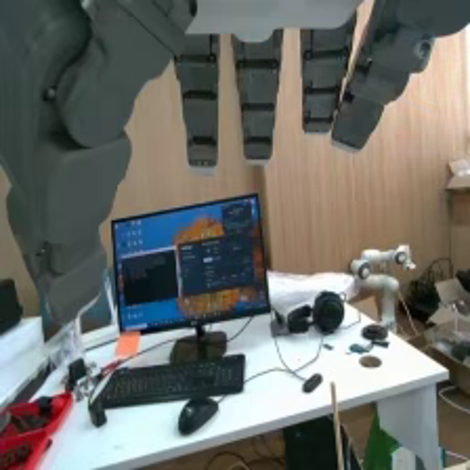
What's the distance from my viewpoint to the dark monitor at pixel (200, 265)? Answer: 1036 millimetres
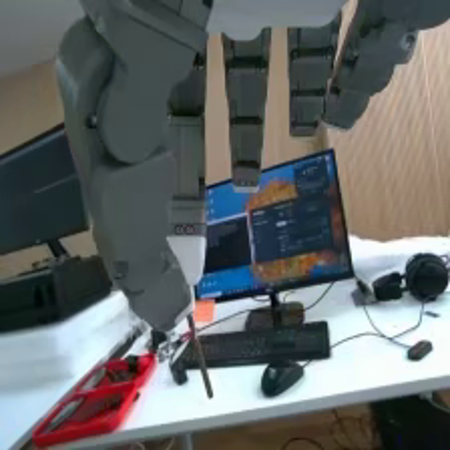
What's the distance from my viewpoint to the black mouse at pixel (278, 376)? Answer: 601 millimetres
